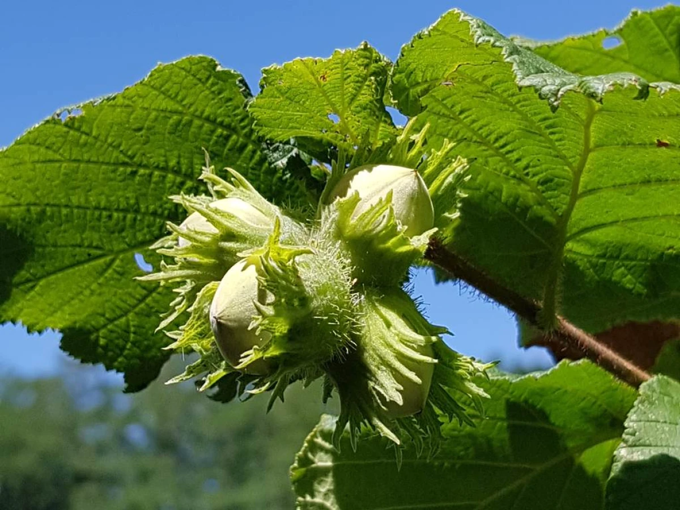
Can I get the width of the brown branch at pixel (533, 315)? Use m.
0.004 metres wide.

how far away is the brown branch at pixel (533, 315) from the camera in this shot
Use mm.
Somewhere near 207 millimetres.

